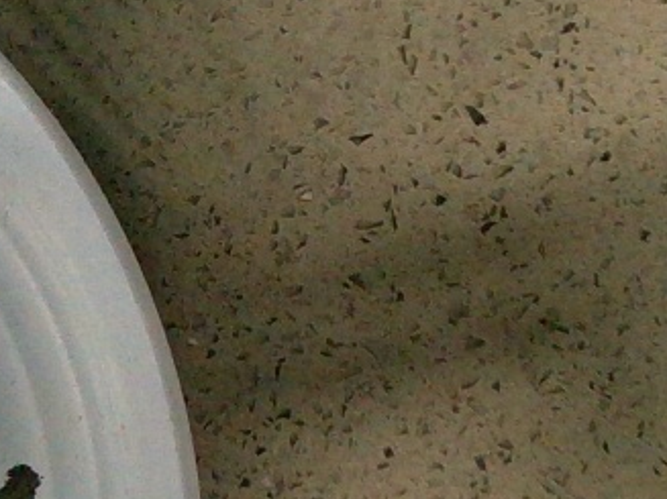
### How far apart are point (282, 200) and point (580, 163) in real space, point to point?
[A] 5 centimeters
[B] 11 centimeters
[A] 5 centimeters

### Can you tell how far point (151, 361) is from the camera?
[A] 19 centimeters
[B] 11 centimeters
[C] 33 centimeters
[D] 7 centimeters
[B] 11 centimeters

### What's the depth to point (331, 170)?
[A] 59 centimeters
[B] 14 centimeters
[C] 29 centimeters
[B] 14 centimeters

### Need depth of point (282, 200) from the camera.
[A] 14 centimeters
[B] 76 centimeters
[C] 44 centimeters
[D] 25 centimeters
[A] 14 centimeters

